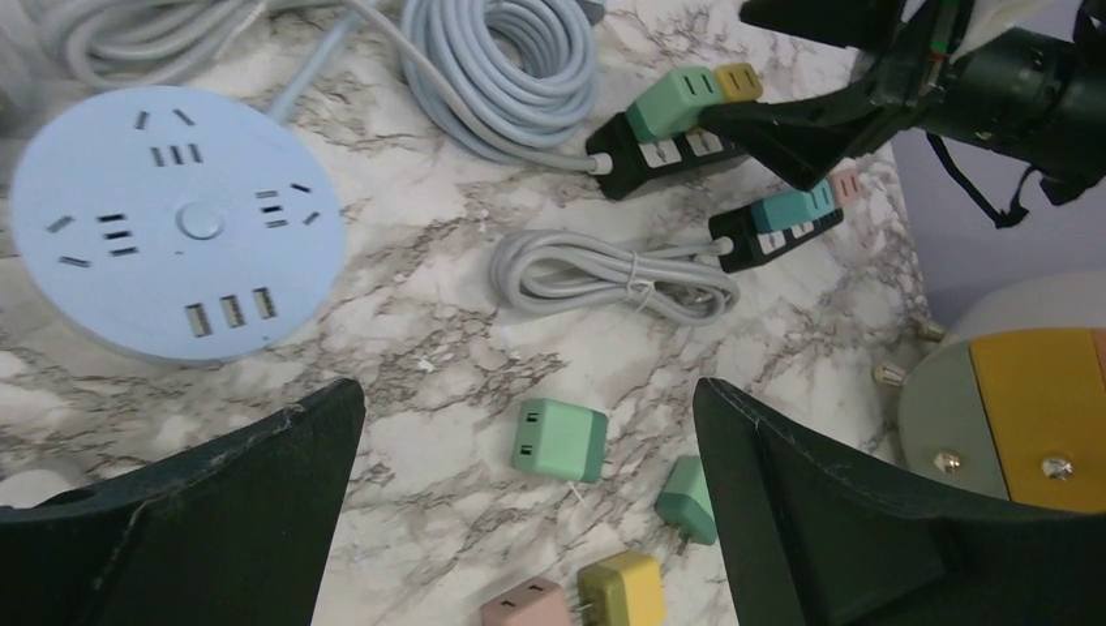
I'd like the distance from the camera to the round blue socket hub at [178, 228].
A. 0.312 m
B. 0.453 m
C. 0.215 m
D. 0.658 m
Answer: C
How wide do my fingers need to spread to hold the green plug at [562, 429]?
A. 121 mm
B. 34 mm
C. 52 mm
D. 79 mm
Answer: C
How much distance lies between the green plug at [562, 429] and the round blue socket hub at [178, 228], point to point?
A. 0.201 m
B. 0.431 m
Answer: A
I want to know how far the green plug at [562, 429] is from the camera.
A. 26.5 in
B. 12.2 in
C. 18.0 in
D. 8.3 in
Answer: B
